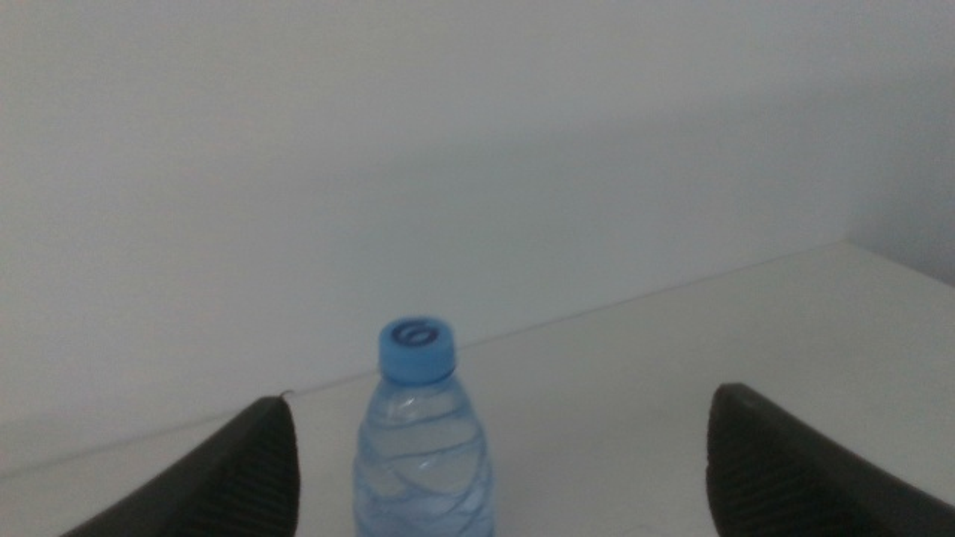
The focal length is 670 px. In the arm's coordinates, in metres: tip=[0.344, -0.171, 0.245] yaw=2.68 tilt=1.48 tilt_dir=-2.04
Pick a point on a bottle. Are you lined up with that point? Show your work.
Bottle: at (423, 478)
Where the gripper would land if lowered straight down: below the picture
Gap right in the picture ≈ -0.023 m
Gap up in the picture ≈ 0.119 m
Picture right, in the arm's axes = (cos(yaw), sin(yaw)) = (cos(2.68), sin(2.68)) = (-0.895, 0.445)
Picture up, in the arm's axes = (-sin(yaw), cos(yaw)) = (-0.445, -0.895)
Move = gap right × picture right + gap up × picture up = -0.023 × (-0.895, 0.445) + 0.119 × (-0.445, -0.895) = (-0.032, -0.117) m
Target = tip + move = (0.344, -0.171) + (-0.032, -0.117) = (0.312, -0.288) m
Length of the move = √((-0.032)² + (-0.117)²) = 0.121 m
Lined up (within 0.02 m)? 0.121 ≥ 0.02, so no
